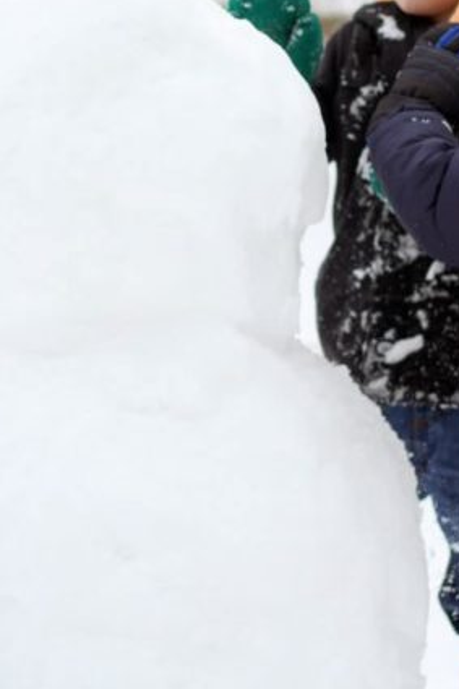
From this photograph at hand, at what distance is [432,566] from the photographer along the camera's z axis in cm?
368

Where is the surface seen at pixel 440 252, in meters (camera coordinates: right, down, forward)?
(0.29, -0.13, 2.17)

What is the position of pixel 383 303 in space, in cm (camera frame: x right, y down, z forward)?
(24, -6, 250)

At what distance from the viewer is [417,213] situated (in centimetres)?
215

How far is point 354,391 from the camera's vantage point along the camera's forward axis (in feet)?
7.69

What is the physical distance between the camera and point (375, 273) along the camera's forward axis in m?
2.51

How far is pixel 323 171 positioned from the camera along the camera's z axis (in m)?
2.33

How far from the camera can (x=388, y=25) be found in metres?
2.56

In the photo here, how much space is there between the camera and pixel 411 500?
2.35 meters

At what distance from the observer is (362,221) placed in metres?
2.54

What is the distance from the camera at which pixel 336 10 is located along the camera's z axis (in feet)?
28.6
